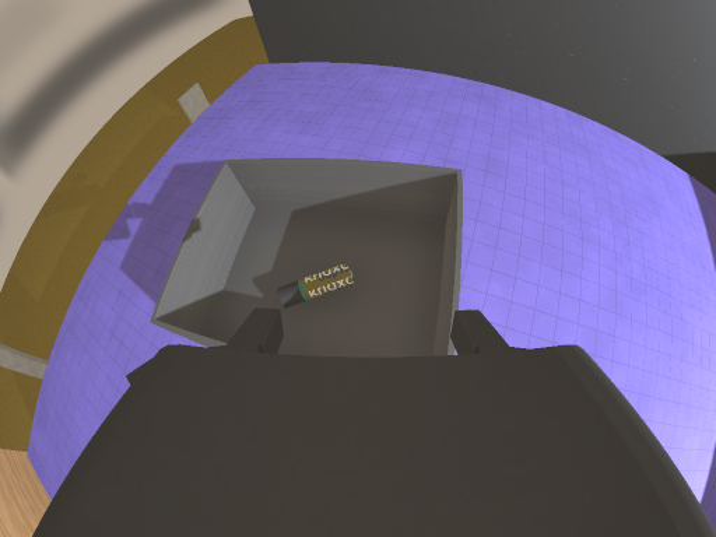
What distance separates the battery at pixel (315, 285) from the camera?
10.5 in
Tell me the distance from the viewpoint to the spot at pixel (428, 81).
17.2 in
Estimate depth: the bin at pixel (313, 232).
12.4 in
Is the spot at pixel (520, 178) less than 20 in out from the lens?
yes
